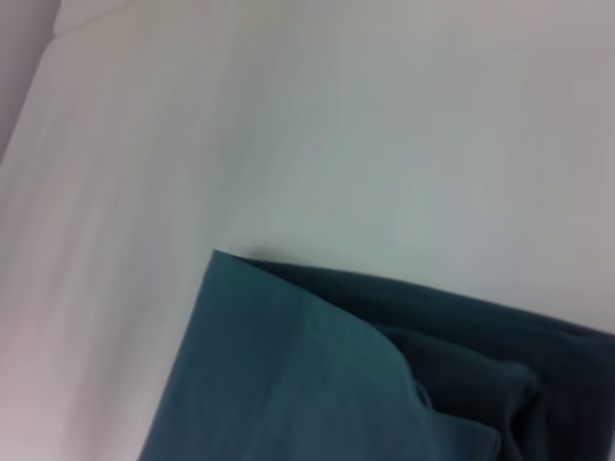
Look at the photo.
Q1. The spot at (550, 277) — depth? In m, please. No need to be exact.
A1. approximately 0.25 m

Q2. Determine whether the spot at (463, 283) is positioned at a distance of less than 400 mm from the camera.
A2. yes

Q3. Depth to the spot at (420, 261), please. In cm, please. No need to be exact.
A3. approximately 29 cm

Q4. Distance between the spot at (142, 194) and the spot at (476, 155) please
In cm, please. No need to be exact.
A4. approximately 33 cm

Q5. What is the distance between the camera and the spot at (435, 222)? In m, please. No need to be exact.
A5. approximately 0.30 m

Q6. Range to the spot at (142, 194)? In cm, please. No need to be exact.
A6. approximately 52 cm

